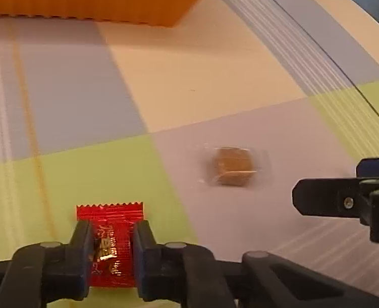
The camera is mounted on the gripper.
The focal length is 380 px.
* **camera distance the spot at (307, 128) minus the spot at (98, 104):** 3.9 cm
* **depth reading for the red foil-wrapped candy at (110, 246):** 14.4 cm
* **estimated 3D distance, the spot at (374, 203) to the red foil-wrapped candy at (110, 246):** 11.2 cm
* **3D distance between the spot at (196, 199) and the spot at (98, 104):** 9.0 cm
